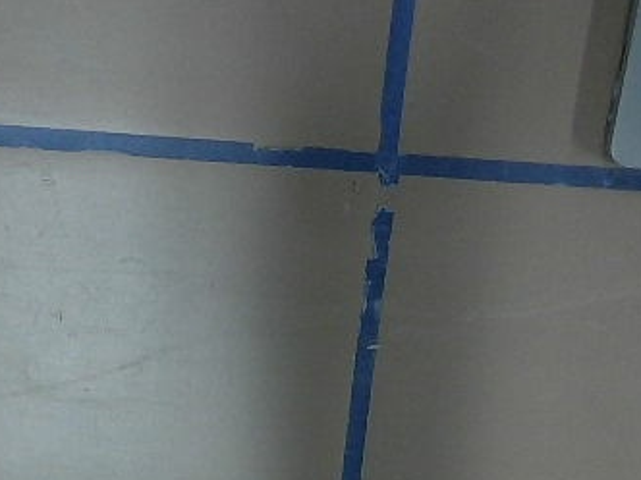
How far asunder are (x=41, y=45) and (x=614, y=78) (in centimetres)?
26.6

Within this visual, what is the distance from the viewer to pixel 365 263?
44.5 centimetres

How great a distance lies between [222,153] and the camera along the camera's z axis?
0.426 metres

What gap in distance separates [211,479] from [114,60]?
0.218m

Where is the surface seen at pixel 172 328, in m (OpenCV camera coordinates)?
(-0.074, 0.044, 0.442)

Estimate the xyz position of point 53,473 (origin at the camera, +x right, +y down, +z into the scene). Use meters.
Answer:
(-0.140, 0.123, 0.452)

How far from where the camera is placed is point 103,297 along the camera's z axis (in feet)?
1.427

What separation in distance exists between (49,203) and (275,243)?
111mm

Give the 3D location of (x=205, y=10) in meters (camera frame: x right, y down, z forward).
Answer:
(-0.053, -0.105, 0.412)

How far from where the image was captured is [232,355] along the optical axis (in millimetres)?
448

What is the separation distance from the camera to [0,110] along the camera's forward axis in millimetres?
411

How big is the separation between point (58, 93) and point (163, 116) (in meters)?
0.050

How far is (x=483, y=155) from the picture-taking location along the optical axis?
1.439ft

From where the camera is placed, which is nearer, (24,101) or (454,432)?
(24,101)

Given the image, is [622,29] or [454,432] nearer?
[622,29]

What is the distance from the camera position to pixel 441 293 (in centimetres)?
45.2

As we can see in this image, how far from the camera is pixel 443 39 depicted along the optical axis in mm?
426

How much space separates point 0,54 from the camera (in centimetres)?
40.6

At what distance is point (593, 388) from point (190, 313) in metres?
0.210

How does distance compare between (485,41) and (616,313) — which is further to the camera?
(616,313)

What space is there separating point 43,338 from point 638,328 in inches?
11.78
